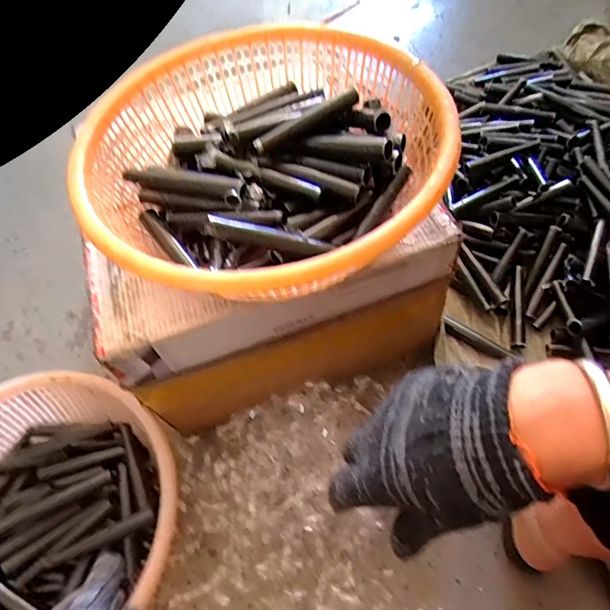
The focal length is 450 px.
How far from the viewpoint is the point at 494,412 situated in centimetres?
21.0

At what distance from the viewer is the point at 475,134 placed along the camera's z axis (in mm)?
919

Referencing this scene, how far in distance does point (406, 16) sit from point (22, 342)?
49.85 inches

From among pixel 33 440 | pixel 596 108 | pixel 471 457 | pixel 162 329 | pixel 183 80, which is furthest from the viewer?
pixel 596 108

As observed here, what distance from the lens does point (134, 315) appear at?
52.0cm

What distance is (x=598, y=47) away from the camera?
102.1 centimetres

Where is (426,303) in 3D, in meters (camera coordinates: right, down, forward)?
(0.196, -0.002, 0.720)

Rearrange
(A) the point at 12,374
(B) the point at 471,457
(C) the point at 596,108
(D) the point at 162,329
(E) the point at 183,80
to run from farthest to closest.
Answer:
1. (C) the point at 596,108
2. (A) the point at 12,374
3. (E) the point at 183,80
4. (D) the point at 162,329
5. (B) the point at 471,457

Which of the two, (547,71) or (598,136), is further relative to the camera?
(547,71)

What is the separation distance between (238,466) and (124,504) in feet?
0.541

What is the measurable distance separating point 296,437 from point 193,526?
202 mm

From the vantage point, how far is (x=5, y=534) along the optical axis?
2.031 feet

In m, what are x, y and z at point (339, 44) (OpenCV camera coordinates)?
(0.043, -0.328, 0.561)

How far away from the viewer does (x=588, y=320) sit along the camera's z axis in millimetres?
702

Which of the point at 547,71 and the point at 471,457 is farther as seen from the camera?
the point at 547,71

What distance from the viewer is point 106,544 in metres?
0.596

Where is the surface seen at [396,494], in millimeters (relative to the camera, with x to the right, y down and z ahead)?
(49, 101, 239)

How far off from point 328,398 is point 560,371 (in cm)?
46.9

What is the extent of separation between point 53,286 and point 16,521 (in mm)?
454

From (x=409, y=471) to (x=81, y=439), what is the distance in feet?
2.027

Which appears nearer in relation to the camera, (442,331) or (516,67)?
(442,331)

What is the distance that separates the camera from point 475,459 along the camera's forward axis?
213 millimetres

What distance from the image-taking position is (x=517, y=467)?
0.655 feet
